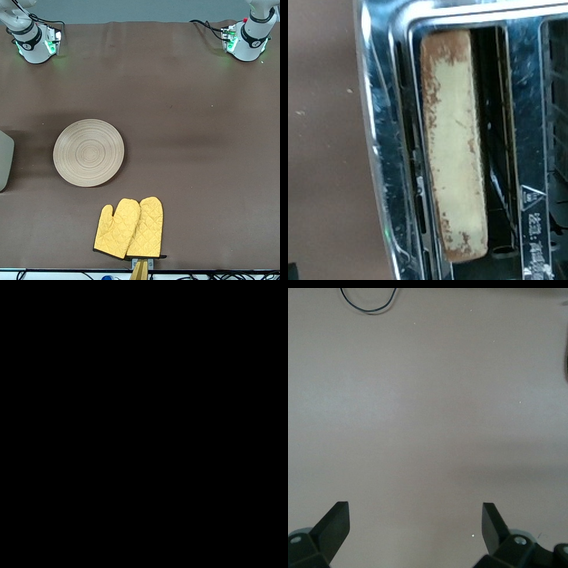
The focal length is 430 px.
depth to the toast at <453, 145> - 206mm
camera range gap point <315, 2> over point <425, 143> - 152mm
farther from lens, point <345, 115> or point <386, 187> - point <345, 115>
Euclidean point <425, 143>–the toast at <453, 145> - 13mm
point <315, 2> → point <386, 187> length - 212mm
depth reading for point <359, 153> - 396mm
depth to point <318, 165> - 399mm
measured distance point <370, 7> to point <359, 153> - 223mm
